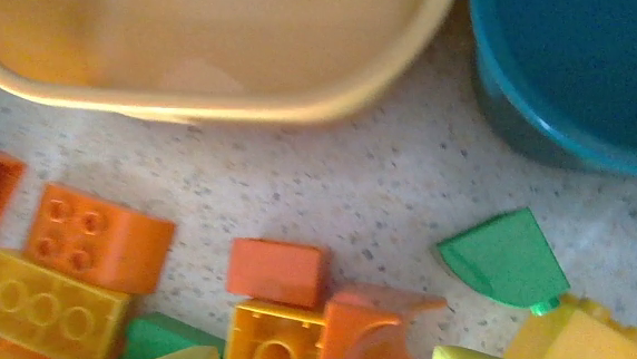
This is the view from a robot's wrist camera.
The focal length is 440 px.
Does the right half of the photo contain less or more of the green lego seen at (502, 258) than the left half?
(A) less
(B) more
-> (B) more
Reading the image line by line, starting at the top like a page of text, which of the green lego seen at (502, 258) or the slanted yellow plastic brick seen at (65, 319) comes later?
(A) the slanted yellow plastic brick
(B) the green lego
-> (A) the slanted yellow plastic brick
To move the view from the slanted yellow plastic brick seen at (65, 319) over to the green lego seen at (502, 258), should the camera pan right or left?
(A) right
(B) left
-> (A) right
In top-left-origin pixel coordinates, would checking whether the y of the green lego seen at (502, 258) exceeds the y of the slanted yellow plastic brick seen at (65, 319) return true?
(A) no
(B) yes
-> (A) no
